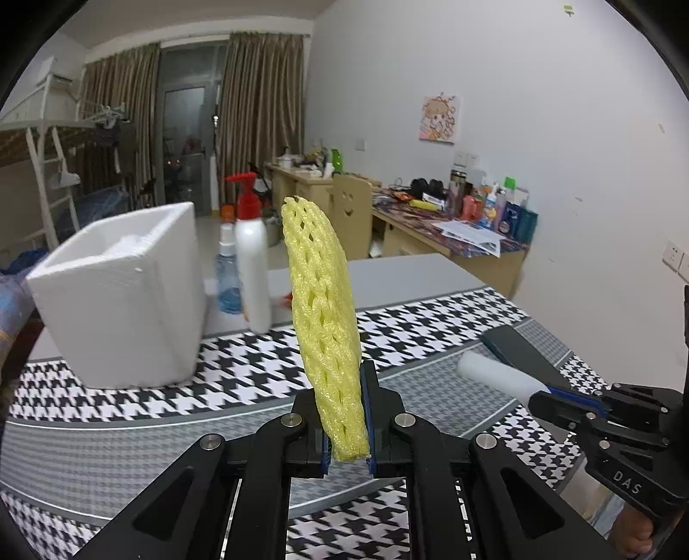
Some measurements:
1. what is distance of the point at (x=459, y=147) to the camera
116 cm.
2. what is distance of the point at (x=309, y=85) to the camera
269 cm.
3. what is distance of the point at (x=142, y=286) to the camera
17 cm.
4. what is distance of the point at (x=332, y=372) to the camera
8 cm.
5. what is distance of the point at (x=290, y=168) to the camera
234 cm.
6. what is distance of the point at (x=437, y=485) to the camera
5 cm.
